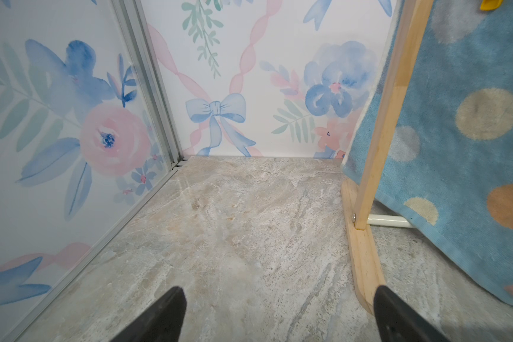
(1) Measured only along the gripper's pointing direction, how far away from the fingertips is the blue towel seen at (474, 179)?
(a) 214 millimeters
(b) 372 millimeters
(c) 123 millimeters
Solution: (c)
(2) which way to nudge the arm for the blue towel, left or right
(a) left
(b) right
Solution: (b)
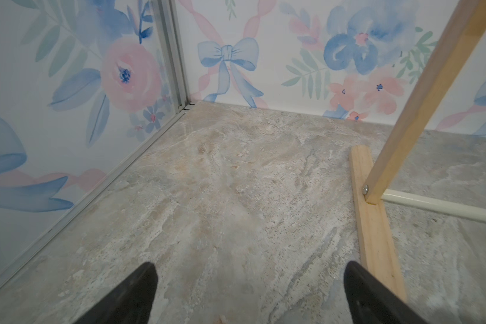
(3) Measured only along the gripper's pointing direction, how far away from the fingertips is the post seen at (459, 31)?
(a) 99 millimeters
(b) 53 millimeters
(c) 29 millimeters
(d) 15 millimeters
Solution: (a)
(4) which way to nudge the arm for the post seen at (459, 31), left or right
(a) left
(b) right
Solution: (b)
